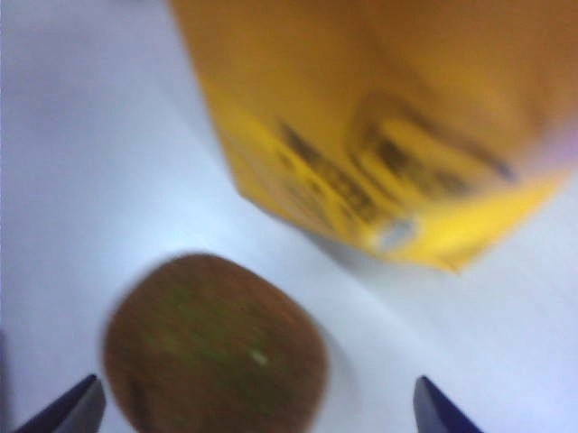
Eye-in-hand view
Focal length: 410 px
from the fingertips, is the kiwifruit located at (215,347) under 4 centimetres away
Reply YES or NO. YES
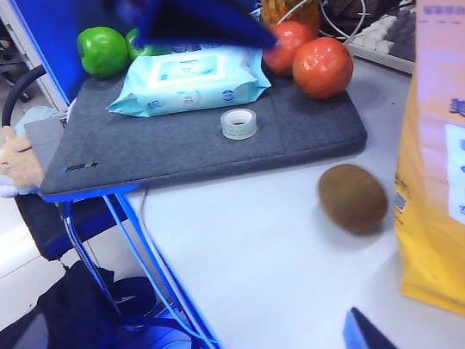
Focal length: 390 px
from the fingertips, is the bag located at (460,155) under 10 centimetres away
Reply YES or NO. NO
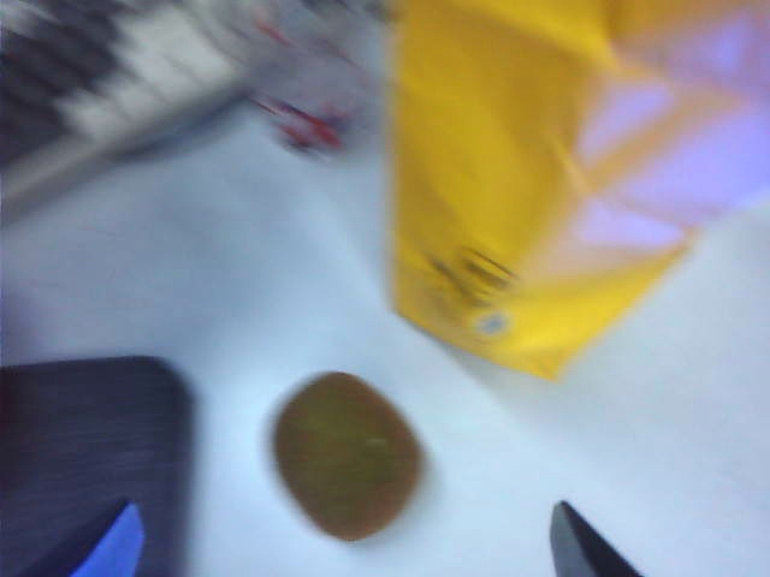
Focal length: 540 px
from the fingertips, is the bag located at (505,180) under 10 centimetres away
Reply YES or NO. YES
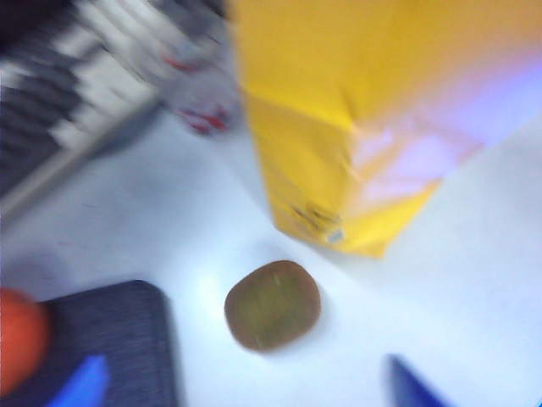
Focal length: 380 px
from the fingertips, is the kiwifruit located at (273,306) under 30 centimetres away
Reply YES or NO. YES
